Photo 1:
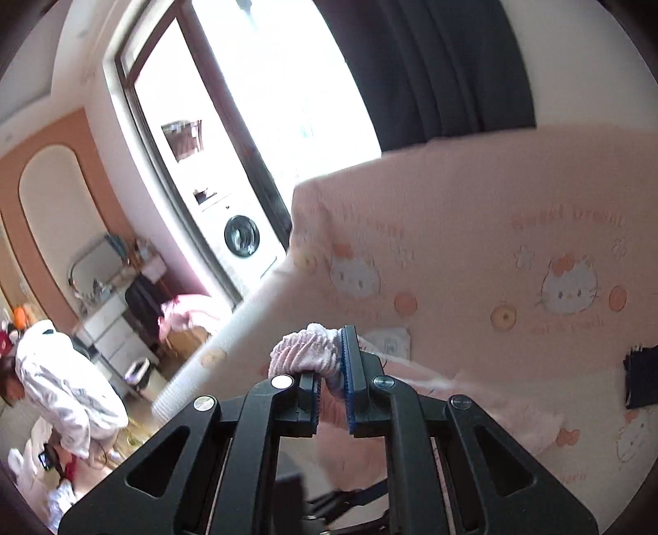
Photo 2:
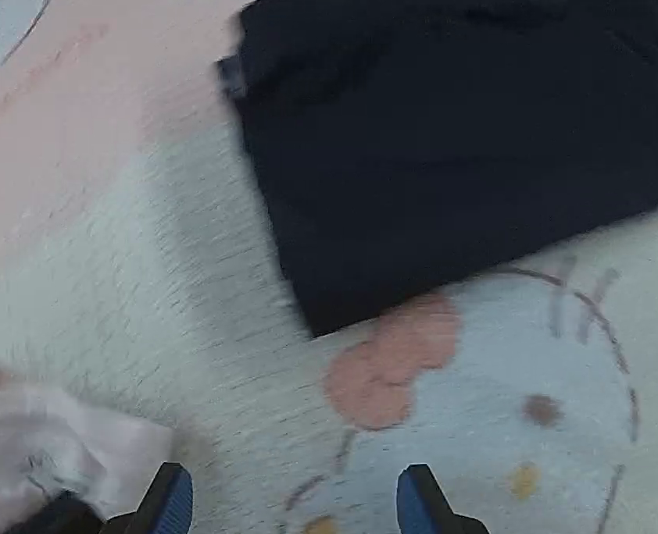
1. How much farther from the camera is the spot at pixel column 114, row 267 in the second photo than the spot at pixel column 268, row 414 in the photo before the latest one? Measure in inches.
3.9 inches.
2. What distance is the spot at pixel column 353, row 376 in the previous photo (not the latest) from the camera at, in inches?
Roughly 3.3 inches.
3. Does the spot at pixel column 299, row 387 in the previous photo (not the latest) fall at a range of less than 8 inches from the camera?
Yes.
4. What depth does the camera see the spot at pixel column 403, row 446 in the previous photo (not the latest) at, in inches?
Roughly 2.0 inches.
